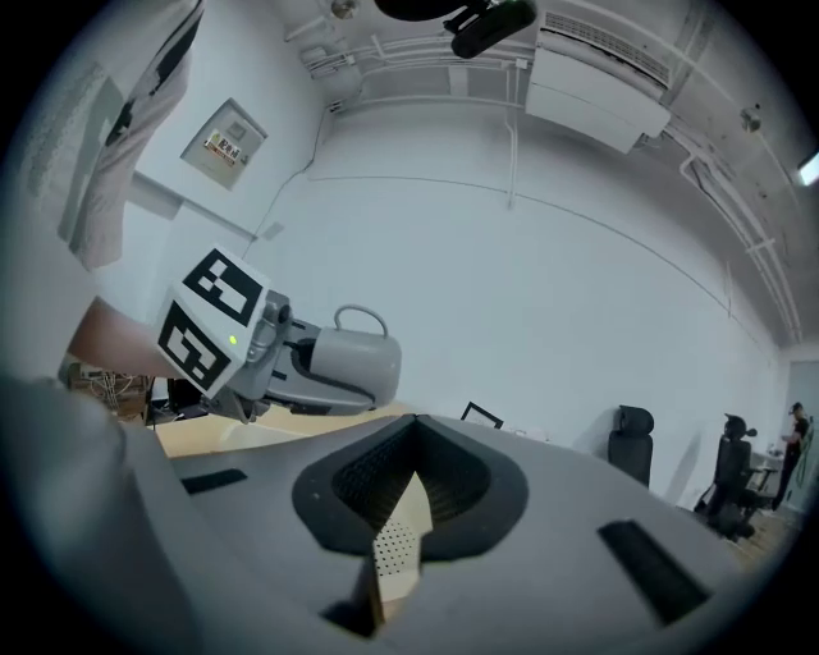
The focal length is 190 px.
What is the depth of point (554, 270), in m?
0.931
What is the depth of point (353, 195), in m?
1.272
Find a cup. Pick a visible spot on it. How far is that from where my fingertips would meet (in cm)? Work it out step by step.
Where the fingertips would meet: pixel (400, 415), depth ≈ 10.7 cm
Cup: pixel (356, 358), depth ≈ 19.0 cm
Forward = object depth − fingertip depth = 19.0 − 10.7 = 8.3 cm
Right of the fingertips ≈ -4.9 cm
Down from the fingertips ≈ -1.8 cm
Straight-line distance = √(forward² + right² + down²) = √(8.3² + (-4.9)² + (-1.8)²) = 9.8 cm
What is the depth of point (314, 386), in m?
0.151
